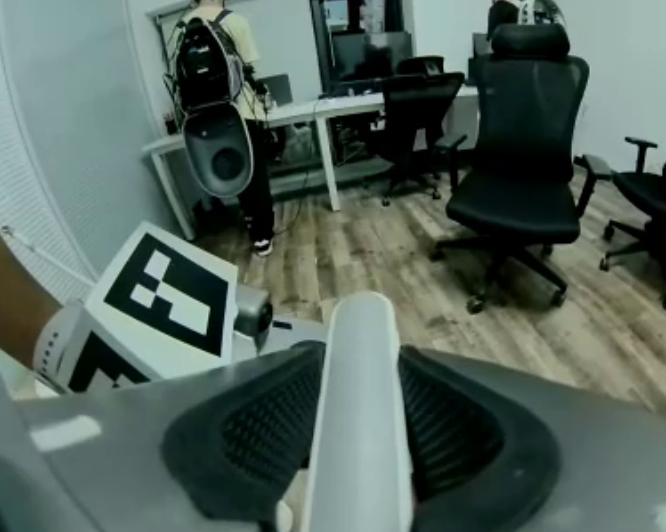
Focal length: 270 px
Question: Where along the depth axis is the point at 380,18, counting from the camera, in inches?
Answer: about 72.7 inches

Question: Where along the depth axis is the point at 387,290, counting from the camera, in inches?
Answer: about 50.4 inches

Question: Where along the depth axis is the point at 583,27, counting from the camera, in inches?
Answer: about 48.1 inches

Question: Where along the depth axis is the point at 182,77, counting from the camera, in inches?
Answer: about 38.0 inches

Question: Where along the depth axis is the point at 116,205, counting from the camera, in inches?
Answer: about 52.1 inches

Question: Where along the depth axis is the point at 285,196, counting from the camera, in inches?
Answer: about 93.8 inches

